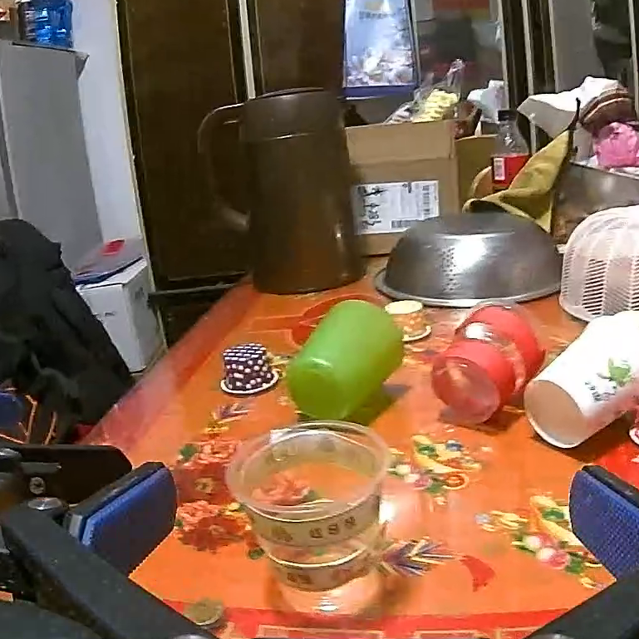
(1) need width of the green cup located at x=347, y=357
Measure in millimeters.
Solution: 65 millimeters
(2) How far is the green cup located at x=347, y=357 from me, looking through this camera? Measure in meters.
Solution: 0.442 meters
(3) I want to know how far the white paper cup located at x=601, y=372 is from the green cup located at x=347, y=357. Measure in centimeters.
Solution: 17.6 centimeters
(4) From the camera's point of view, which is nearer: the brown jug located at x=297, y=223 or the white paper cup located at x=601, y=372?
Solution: the white paper cup
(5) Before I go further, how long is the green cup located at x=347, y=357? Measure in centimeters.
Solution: 10.0 centimeters
